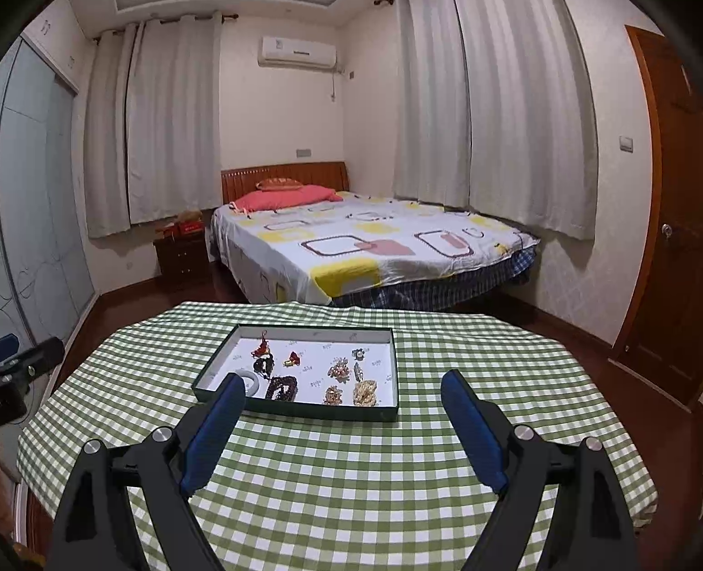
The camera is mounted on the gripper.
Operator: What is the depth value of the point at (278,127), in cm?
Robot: 243.2
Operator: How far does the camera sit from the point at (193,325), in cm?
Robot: 61.2
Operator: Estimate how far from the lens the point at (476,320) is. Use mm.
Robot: 649
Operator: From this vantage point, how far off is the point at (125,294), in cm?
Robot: 196.8
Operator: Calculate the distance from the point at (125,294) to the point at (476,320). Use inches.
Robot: 107.8
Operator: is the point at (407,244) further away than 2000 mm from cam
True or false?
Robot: False.
